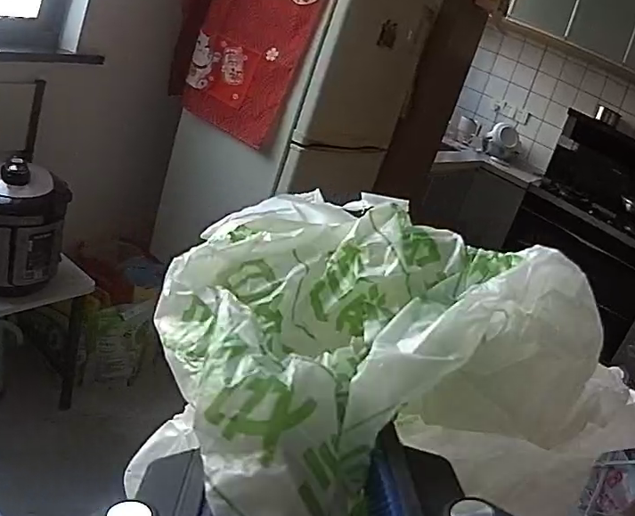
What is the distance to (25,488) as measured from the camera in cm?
114.3

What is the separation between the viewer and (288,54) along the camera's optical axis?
4.507ft

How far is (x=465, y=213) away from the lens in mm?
3210

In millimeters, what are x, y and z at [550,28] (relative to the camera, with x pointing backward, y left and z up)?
(-2941, -1431, 1405)

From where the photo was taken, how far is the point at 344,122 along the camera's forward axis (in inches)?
59.17

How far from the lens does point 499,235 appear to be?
122.56 inches

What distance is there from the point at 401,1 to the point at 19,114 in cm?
109.2

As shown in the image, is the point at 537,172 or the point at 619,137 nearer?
the point at 619,137

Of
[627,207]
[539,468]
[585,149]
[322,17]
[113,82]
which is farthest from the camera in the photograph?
[585,149]

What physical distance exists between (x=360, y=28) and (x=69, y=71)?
31.89 inches

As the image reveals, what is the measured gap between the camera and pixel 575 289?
0.12 meters

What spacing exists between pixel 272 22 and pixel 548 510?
145.8 cm

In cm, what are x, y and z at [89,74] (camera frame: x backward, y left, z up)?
(-143.6, 65.5, 53.8)

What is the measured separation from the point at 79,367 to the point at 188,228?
54.5 cm

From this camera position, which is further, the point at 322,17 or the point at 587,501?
the point at 587,501

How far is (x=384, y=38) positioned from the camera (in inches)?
56.31

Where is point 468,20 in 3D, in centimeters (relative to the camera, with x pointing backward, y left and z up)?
(-173.1, -52.7, 82.5)

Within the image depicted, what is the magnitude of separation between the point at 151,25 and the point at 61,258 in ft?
2.48

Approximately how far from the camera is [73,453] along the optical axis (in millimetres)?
1310

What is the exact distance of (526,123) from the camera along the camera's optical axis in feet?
11.23

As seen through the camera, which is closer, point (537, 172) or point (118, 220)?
point (118, 220)

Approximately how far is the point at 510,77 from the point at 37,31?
3.00 metres

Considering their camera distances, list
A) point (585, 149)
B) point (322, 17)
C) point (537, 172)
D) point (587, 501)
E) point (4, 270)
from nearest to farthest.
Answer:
1. point (4, 270)
2. point (322, 17)
3. point (587, 501)
4. point (585, 149)
5. point (537, 172)
